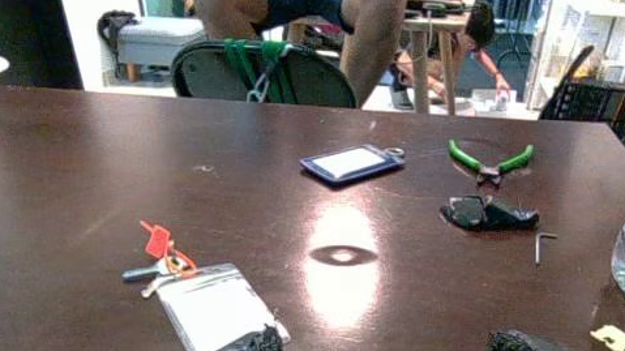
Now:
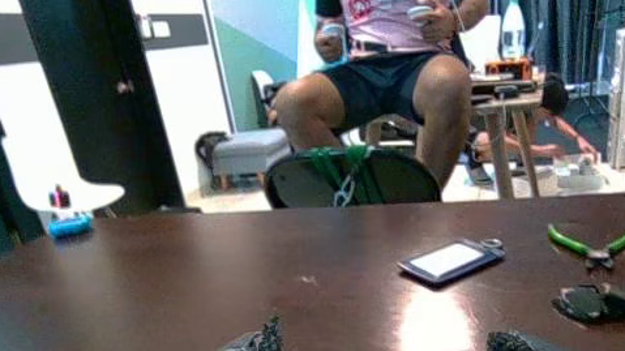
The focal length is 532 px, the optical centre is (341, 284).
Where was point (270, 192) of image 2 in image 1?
[178, 80]
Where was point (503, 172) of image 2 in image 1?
[421, 95]
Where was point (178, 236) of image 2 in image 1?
[68, 113]
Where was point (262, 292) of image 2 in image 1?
[158, 177]
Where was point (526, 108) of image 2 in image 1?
[452, 33]
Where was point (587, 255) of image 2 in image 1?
[479, 170]
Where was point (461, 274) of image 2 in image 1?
[360, 177]
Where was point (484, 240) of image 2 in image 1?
[388, 148]
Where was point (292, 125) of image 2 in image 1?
[210, 15]
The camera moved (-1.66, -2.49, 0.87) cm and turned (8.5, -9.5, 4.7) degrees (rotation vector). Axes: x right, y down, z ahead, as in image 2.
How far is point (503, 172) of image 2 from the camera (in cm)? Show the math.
Same point in image 1: (421, 95)
Lens distortion: small
With the camera's turn undone = (421, 95) rotated by (-8.5, 9.5, -4.7) degrees = (496, 166)
Parallax in x = 496 - 503 = -7 px, too small to triangulate
Depth ≈ 155.0 cm
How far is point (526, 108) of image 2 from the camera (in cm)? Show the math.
Same point in image 1: (452, 33)
Lens distortion: small
With the camera's turn undone = (452, 33) rotated by (-8.5, 9.5, -4.7) degrees = (521, 103)
Parallax in x = 521 - 526 = -5 px, too small to triangulate
Depth ≈ 143.4 cm
